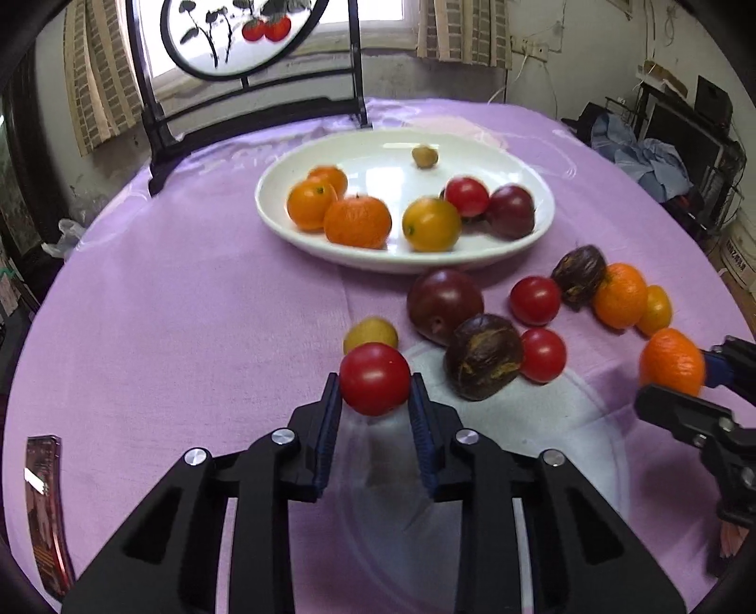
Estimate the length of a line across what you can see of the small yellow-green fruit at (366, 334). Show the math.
Real span: about 2.6 cm
Opposite edges: (344, 337), (396, 331)
Span in the image = sqrt((396 - 344)^2 + (337 - 331)^2) = 52 px
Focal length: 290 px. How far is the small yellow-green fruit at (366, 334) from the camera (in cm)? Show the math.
Distance = focal length * real span / span in the image = 290 * 2.6 / 52 = 14.5 cm
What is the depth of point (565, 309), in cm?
16.8
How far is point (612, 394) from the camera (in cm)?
12.7
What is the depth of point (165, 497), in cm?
4.7
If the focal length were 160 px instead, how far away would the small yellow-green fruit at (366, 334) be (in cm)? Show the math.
Distance = focal length * real span / span in the image = 160 * 2.6 / 52 = 8.0 cm
